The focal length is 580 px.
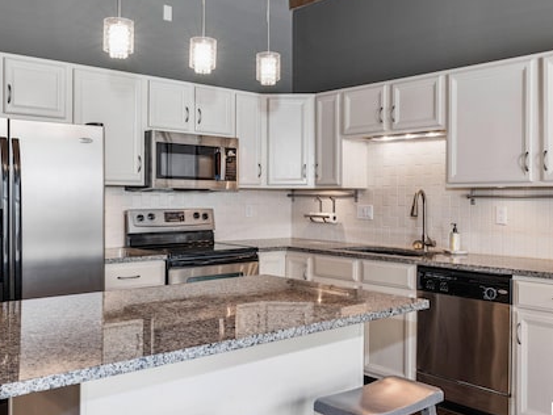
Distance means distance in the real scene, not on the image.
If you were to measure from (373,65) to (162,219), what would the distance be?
2.11 metres

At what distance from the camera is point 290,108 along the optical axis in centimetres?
483

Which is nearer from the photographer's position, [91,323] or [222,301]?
[91,323]

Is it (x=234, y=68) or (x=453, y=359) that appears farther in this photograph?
(x=234, y=68)

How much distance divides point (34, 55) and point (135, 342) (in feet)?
10.4

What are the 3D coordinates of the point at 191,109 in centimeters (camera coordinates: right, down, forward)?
(-64, -73, 440)

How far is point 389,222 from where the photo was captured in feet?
15.2

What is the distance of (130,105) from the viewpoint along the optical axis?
4.08m

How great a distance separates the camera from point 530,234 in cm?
375

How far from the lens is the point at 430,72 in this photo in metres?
4.32

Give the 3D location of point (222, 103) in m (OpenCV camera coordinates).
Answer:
(-0.42, -0.81, 4.59)

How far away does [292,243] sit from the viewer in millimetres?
4848

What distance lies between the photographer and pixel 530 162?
3.40 m

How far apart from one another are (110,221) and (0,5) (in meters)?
1.61

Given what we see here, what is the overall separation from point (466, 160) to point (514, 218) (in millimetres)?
514

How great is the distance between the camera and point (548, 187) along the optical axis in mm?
3492

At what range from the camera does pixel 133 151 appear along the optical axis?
4098 mm

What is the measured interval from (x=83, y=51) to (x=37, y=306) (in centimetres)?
279

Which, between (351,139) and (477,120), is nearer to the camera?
(477,120)

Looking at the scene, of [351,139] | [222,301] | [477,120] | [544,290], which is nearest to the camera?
[222,301]

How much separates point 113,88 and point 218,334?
2817 millimetres

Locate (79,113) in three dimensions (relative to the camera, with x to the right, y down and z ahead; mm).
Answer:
(-1296, -617, 3871)

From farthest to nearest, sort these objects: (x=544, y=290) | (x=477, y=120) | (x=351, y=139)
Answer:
(x=351, y=139)
(x=477, y=120)
(x=544, y=290)
